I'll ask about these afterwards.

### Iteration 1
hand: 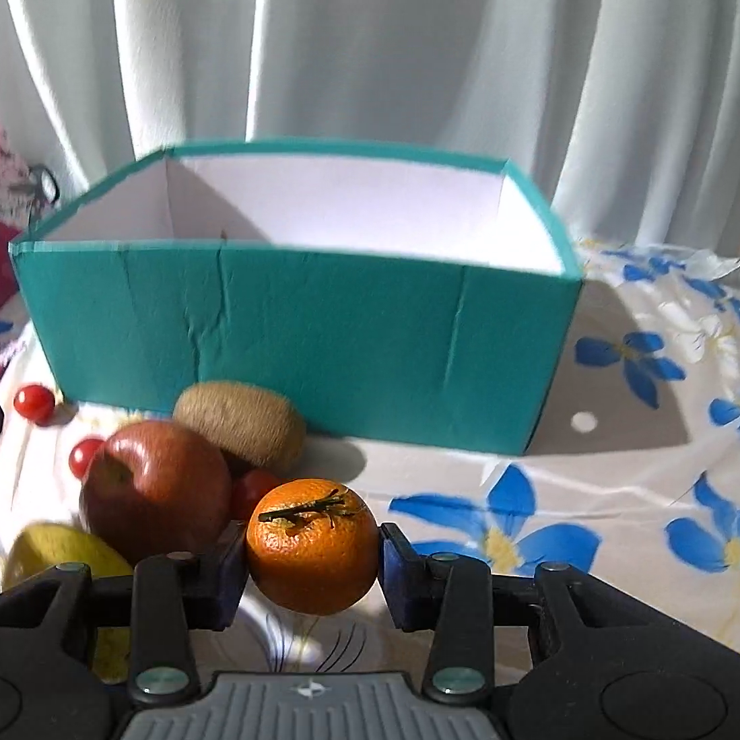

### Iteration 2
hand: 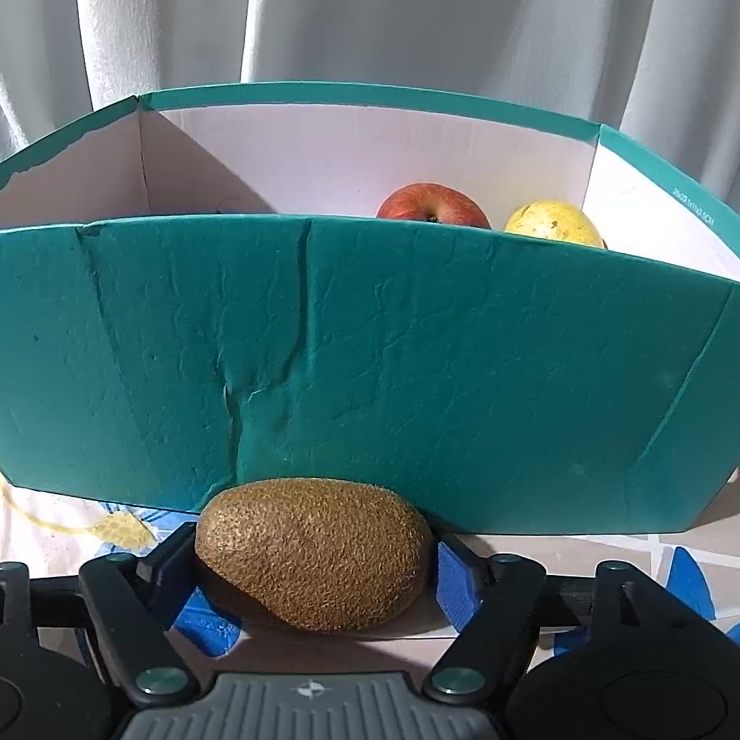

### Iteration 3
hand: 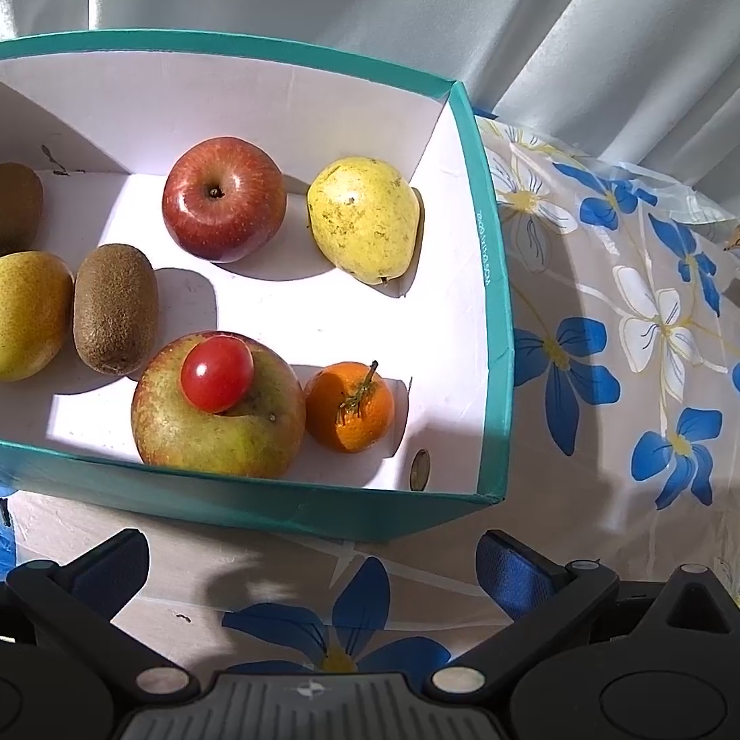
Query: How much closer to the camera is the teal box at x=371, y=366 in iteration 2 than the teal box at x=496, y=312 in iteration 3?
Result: 4.4cm
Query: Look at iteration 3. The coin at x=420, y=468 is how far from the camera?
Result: Approx. 20.8cm
